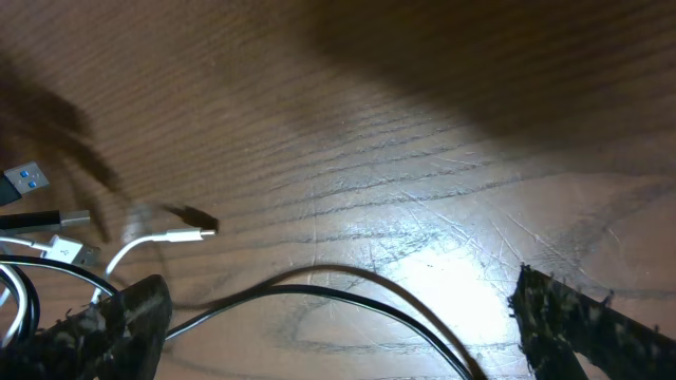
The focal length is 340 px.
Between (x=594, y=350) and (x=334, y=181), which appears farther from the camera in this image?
(x=334, y=181)

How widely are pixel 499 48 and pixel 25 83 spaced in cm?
23.5

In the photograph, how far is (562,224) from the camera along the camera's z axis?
134 millimetres

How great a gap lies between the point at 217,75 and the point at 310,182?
6.4cm

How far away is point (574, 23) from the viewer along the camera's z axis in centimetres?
11.4

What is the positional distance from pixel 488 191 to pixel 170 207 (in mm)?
158

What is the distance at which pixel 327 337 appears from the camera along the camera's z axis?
18.2cm

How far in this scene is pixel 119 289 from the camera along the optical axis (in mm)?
216

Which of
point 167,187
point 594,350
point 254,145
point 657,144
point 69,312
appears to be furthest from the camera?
point 69,312

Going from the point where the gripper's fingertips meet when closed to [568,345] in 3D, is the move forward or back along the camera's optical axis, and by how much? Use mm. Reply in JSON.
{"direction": "back", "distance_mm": 20}

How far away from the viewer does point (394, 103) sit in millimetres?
138

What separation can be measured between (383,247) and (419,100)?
0.219ft

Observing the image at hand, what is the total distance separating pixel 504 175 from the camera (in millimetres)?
135

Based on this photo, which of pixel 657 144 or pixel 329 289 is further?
pixel 329 289

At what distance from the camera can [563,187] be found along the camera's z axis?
0.428ft

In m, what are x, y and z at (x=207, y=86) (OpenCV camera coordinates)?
(-0.058, -0.047, 0.157)

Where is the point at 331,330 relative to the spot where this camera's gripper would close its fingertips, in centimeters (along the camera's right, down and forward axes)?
(-0.2, 4.0, 8.6)

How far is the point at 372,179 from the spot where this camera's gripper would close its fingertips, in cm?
6.9

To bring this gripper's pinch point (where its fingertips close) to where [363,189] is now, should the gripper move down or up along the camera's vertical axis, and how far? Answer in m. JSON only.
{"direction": "up", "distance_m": 0.034}

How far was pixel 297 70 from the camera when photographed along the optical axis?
144 millimetres

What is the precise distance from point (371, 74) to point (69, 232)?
20.9 centimetres

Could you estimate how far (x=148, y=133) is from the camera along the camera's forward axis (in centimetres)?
17.3

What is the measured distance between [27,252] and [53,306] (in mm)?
43

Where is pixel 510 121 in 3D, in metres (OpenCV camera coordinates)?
(0.066, -0.025, 0.128)

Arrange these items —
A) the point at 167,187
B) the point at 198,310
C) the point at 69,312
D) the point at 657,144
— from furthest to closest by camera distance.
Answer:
the point at 69,312 > the point at 198,310 > the point at 167,187 > the point at 657,144

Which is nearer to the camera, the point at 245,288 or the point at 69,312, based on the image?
the point at 245,288

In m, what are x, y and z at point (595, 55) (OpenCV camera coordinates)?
(0.089, -0.045, 0.115)
